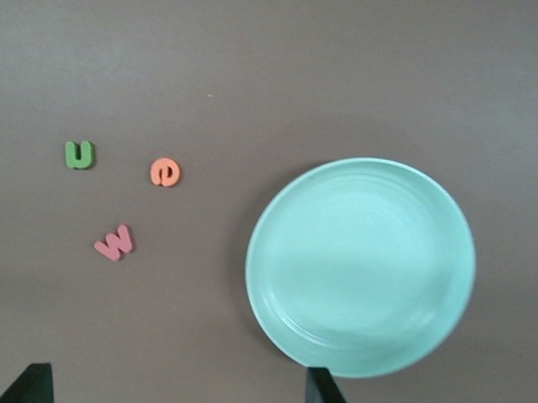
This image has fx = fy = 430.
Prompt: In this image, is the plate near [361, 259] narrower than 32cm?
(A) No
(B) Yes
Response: B

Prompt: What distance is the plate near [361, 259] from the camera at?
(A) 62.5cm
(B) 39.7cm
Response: B

